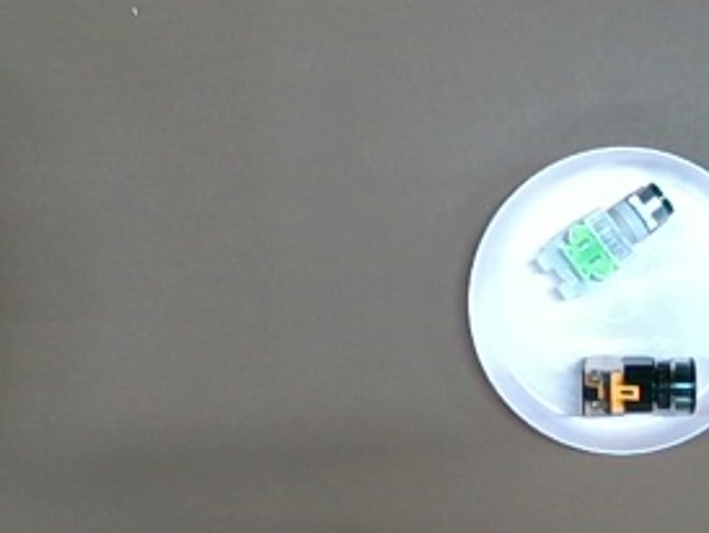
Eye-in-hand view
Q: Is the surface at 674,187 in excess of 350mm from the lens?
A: Yes.
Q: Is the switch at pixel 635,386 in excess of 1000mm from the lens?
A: No.
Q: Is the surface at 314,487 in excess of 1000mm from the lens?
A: No.
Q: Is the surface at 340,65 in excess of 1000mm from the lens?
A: No.
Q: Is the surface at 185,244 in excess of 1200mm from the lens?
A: No.
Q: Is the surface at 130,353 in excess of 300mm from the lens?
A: Yes.
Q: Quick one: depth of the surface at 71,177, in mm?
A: 644
